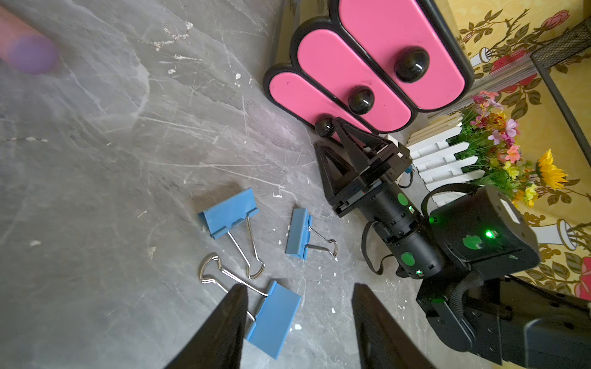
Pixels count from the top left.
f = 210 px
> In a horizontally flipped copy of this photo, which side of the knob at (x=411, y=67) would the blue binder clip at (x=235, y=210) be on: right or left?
right
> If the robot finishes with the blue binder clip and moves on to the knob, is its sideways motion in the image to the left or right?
right
